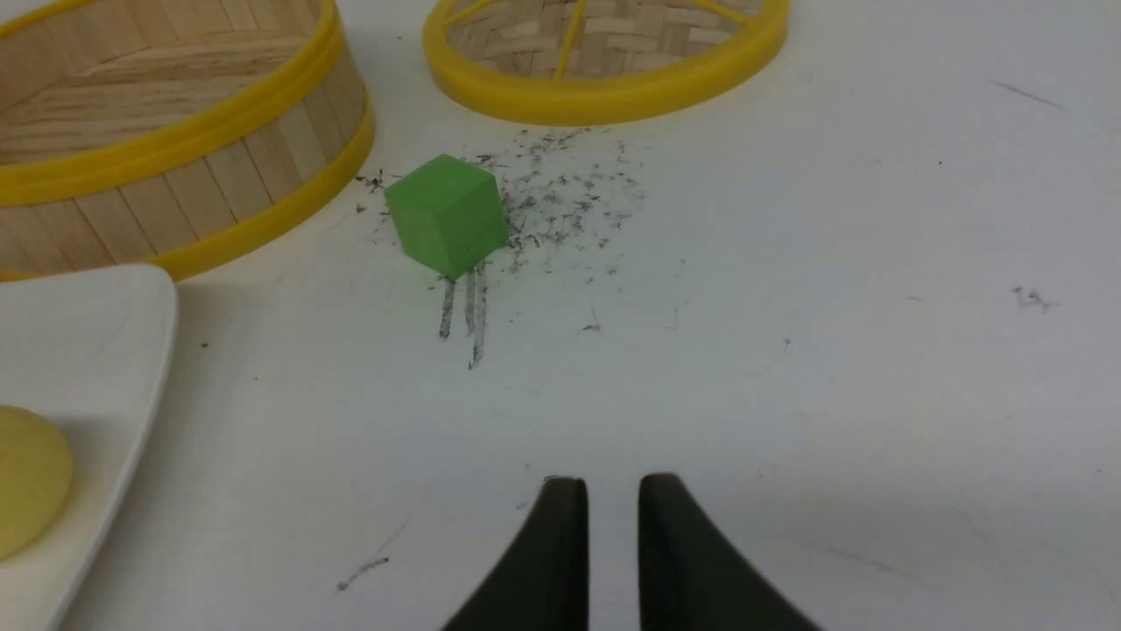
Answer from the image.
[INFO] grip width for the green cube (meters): 0.049
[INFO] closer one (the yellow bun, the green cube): yellow bun
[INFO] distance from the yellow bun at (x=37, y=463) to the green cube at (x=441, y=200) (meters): 0.163
